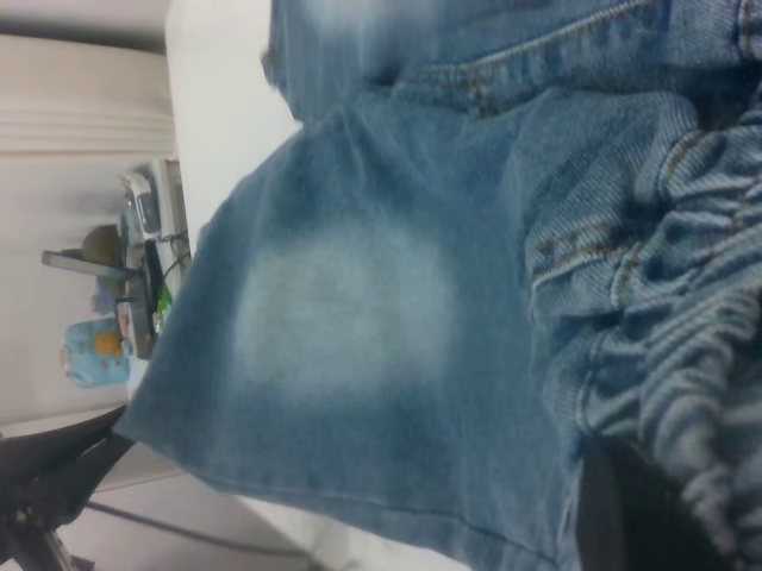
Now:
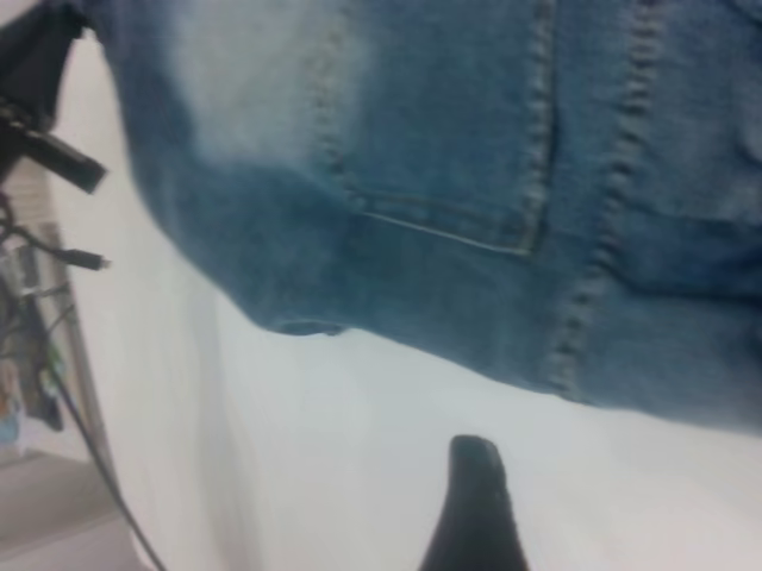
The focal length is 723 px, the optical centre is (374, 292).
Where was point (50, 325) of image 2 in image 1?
[166, 270]
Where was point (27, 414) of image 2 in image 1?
[138, 356]
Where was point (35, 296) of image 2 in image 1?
[155, 241]
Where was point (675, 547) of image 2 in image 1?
out of view
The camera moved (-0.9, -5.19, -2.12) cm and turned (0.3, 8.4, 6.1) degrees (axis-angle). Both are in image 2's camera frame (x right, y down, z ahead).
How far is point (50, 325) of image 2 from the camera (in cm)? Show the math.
In image 1: (166, 270)
Lens distortion: small
Corrected for the turn = (166, 270) rotated by (-0.3, -8.4, -6.1) degrees = (44, 302)
Parallax in y = 302 − 325 = -23 px
Pixels from centre = 302 − 292 = 10 px
Depth = (focal length × move down − pixels from centre × move ahead) ÷ parallax = (723 × (-5.19) − 10 × (-2.12)) ÷ (-23) = (-3752.37 − (-21.2)) ÷ (-23) = -3731.17 ÷ (-23) = 162.2 cm
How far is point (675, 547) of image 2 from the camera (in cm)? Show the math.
In image 1: out of view, so can't triangulate
Depth by eye ≈ 24.6 cm
